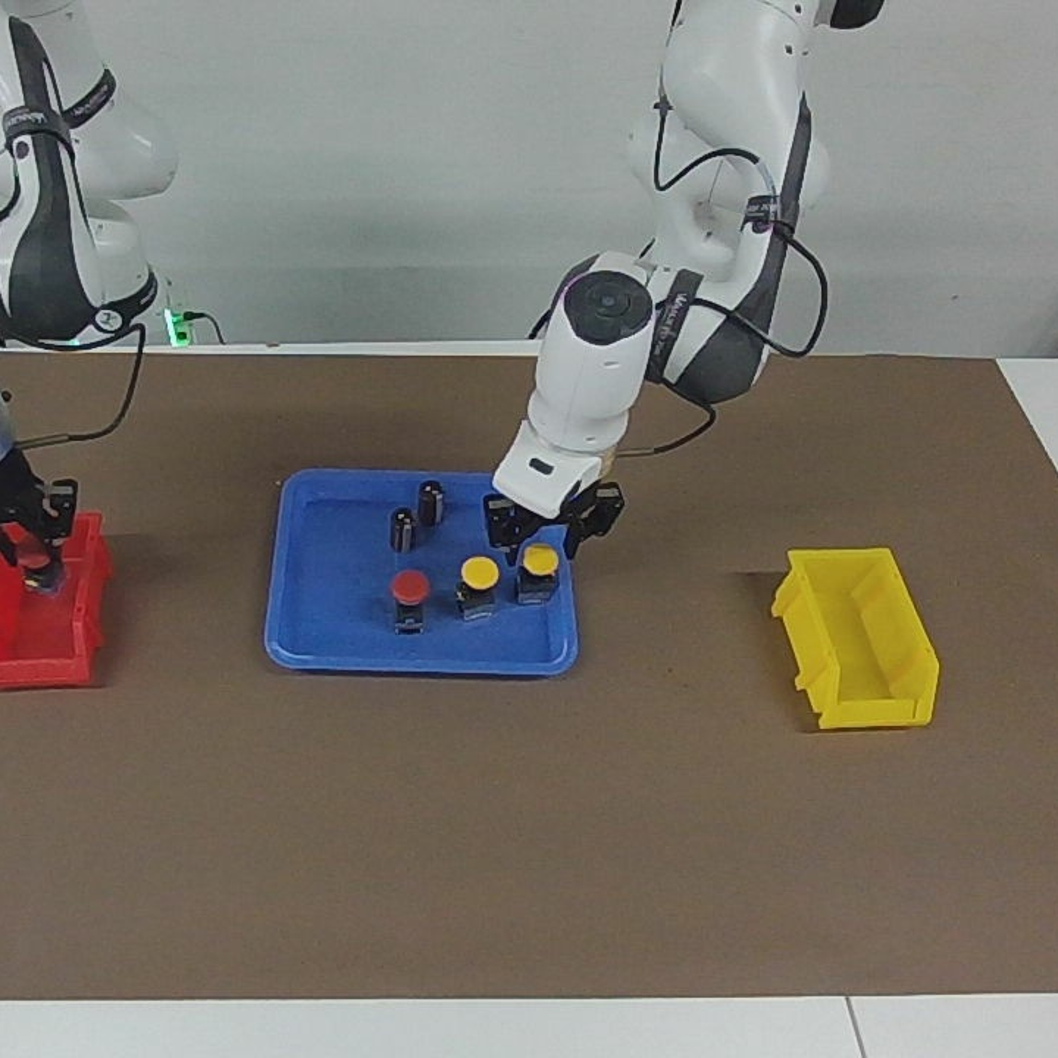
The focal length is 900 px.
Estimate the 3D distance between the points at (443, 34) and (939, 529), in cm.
109.8
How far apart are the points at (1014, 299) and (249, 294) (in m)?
1.710
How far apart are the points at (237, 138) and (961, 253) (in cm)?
152.0
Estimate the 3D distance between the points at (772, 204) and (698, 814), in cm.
56.4
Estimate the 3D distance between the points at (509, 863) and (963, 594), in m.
0.623
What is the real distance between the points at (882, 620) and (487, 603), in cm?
42.9
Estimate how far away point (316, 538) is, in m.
1.060
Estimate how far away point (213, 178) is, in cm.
170.6
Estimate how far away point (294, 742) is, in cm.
91.8
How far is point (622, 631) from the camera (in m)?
0.998
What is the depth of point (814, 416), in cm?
118.4
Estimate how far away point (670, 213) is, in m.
1.202
